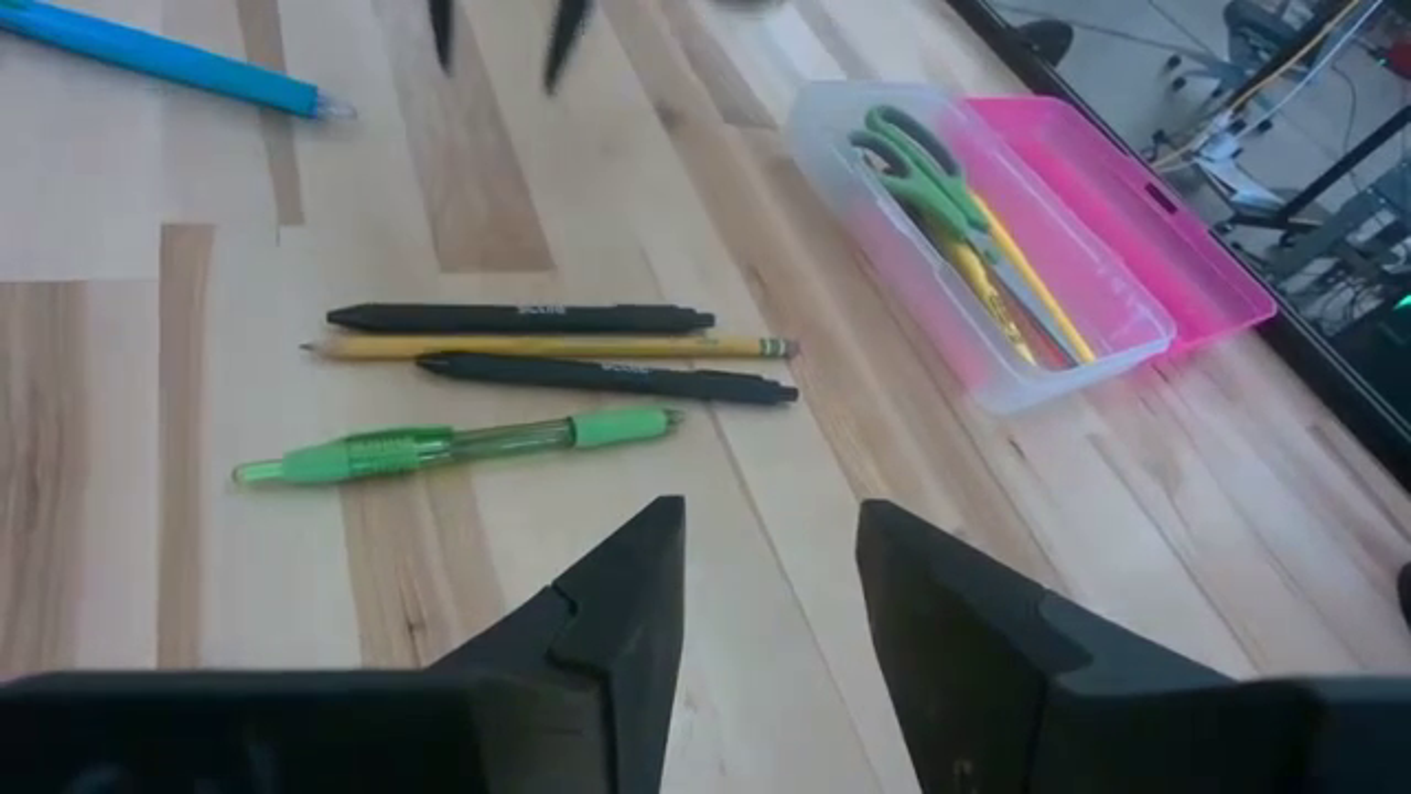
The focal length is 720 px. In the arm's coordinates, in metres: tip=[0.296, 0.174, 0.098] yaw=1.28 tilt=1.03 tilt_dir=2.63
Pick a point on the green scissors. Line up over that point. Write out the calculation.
Green scissors: pixel (922, 179)
Spot straight below the gripper: (592, 708)
Offset right in the image: about 0.156 m
Offset up in the image: about 0.292 m
Image right, in the arm's axes = (cos(yaw), sin(yaw)) = (cos(1.28), sin(1.28)) = (0.287, 0.958)
Image up, in the arm's axes = (-sin(yaw), cos(yaw)) = (-0.958, 0.287)
Move = offset right * image right + offset up * image up = 0.156 * (0.287, 0.958) + 0.292 * (-0.958, 0.287) = (-0.235, 0.233) m
Goal = tip + move = (0.296, 0.174) + (-0.235, 0.233) = (0.061, 0.407) m
Distance to move = sqrt((-0.235)^2 + 0.233^2) = 0.331 m
Lined up to begin with (within 0.02 m)? 0.331 >= 0.02, so no
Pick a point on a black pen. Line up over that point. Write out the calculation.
Black pen: pixel (519, 316)
Spot straight below the gripper: (592, 708)
Offset right in the image: about -0.042 m
Offset up in the image: about 0.134 m
Image right, in the arm's axes = (cos(yaw), sin(yaw)) = (cos(1.28), sin(1.28)) = (0.287, 0.958)
Image up, in the arm's axes = (-sin(yaw), cos(yaw)) = (-0.958, 0.287)
Move = offset right * image right + offset up * image up = -0.042 * (0.287, 0.958) + 0.134 * (-0.958, 0.287) = (-0.140, -0.002) m
Goal = tip + move = (0.296, 0.174) + (-0.140, -0.002) = (0.156, 0.172) m
Distance to move = sqrt((-0.140)^2 + (-0.002)^2) = 0.140 m
Lined up to begin with (within 0.02 m)? 0.140 >= 0.02, so no
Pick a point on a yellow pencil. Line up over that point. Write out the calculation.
Yellow pencil: pixel (552, 345)
Spot straight below the gripper: (592, 708)
Offset right in the image: about -0.028 m
Offset up in the image: about 0.126 m
Image right, in the arm's axes = (cos(yaw), sin(yaw)) = (cos(1.28), sin(1.28)) = (0.287, 0.958)
Image up, in the arm's axes = (-sin(yaw), cos(yaw)) = (-0.958, 0.287)
Move = offset right * image right + offset up * image up = -0.028 * (0.287, 0.958) + 0.126 * (-0.958, 0.287) = (-0.129, 0.009) m
Goal = tip + move = (0.296, 0.174) + (-0.129, 0.009) = (0.167, 0.183) m
Distance to move = sqrt((-0.129)^2 + 0.009^2) = 0.129 m
Lined up to begin with (within 0.02 m)? 0.129 >= 0.02, so no
